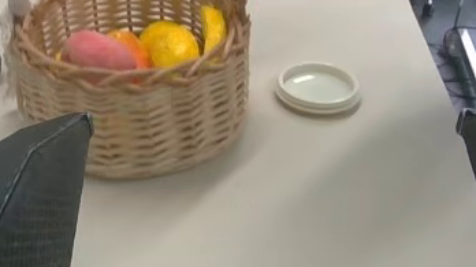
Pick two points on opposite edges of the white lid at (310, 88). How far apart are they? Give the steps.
Physical size ≈ 8.0 cm
Edge pixels: (276, 88), (359, 88)
Apparent size = 359 - 276 = 83 px
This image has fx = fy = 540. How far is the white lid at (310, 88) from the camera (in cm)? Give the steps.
Distance from the camera = focal length × physical size / apparent size = 540 × 8.0 / 83 = 52.0 cm
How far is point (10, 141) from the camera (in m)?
0.079
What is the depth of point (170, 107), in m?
0.374
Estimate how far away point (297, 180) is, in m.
0.415
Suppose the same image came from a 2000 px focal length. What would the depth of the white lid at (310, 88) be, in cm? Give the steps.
Distance from the camera = focal length × physical size / apparent size = 2000 × 8.0 / 83 = 192.8 cm
